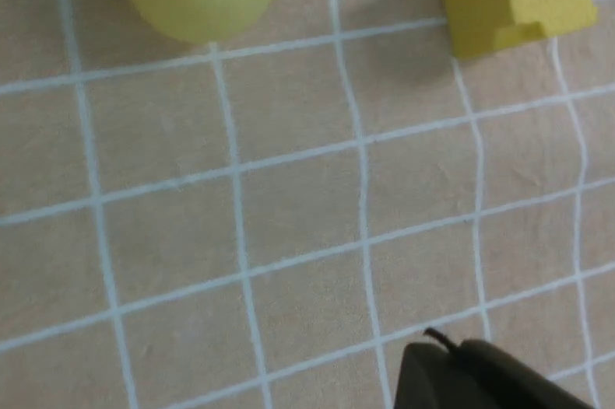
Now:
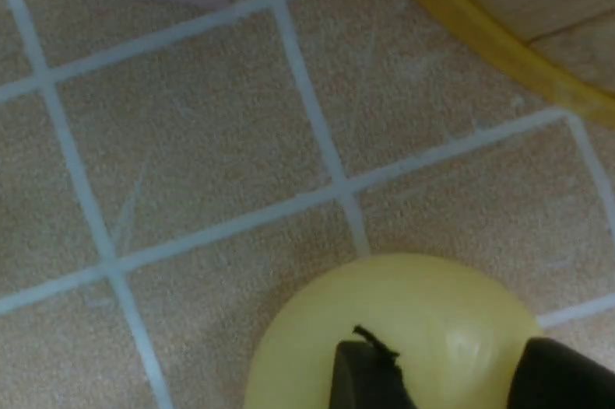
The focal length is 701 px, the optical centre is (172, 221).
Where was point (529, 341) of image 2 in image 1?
on the gripper
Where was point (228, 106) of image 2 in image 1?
out of view
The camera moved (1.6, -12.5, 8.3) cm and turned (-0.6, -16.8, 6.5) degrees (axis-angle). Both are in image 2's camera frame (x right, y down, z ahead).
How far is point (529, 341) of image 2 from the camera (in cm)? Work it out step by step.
Match in image 1: it moves with the camera, so can't triangulate
Depth ≈ 11.2 cm
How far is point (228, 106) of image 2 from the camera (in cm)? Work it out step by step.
Match in image 1: out of view, so can't triangulate
Depth ≈ 13.9 cm
